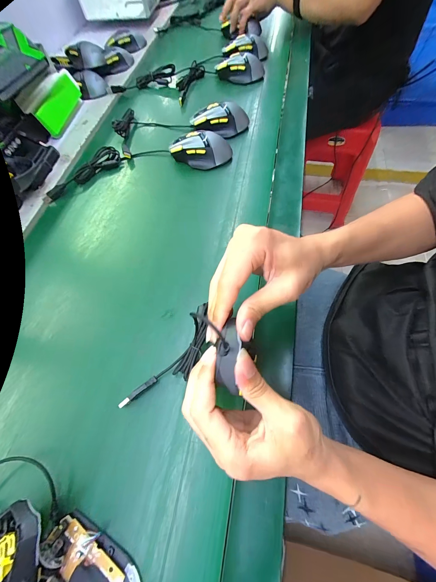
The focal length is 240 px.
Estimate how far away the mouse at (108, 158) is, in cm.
44.5
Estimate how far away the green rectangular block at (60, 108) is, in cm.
51.8
